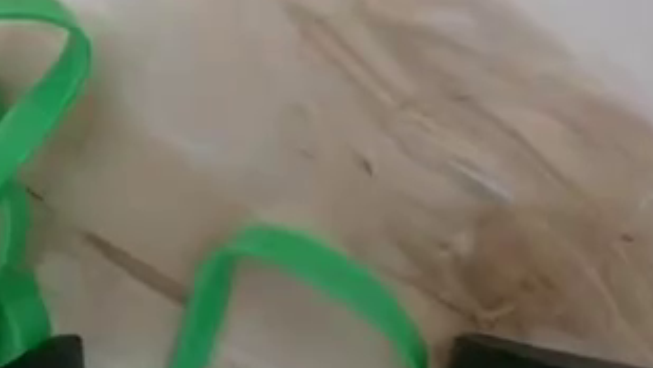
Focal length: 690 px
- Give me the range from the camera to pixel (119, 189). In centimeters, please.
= 10.1
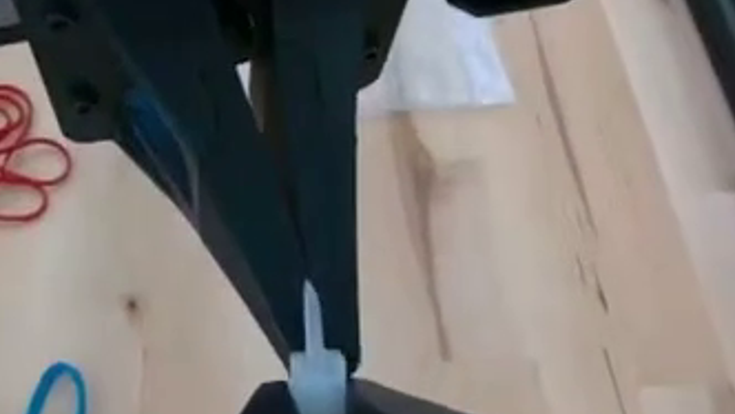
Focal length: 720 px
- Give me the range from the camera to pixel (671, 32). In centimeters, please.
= 46.6
